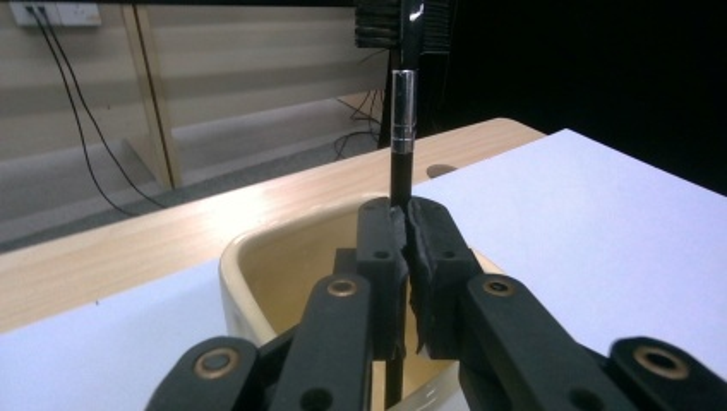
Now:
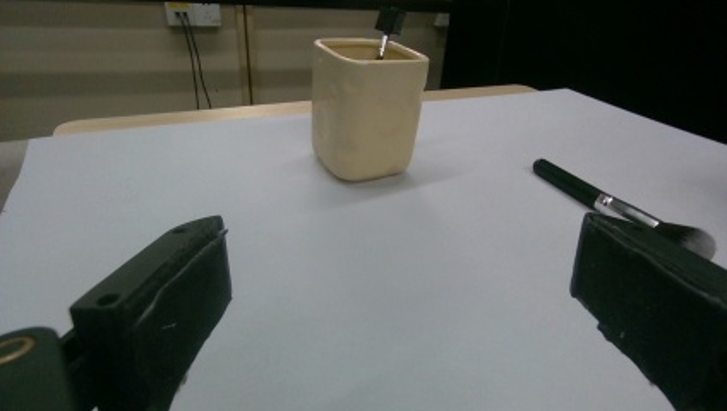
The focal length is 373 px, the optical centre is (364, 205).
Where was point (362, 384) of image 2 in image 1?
out of view
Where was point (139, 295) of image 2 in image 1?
on the gripper
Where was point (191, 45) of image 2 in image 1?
[56, 52]
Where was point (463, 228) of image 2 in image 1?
out of view
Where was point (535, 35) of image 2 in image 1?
[489, 33]
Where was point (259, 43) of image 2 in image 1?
[160, 44]
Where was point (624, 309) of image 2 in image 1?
on the gripper
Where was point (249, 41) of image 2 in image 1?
[145, 43]
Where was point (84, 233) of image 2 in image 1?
out of view
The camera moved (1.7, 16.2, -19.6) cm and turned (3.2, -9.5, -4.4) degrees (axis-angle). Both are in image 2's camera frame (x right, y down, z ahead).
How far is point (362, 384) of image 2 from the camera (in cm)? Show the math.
Match in image 1: out of view, so can't triangulate
Depth by eye ≈ 18.2 cm
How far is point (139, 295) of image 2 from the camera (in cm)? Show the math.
Match in image 1: it moves with the camera, so can't triangulate
Depth by eye ≈ 6.1 cm
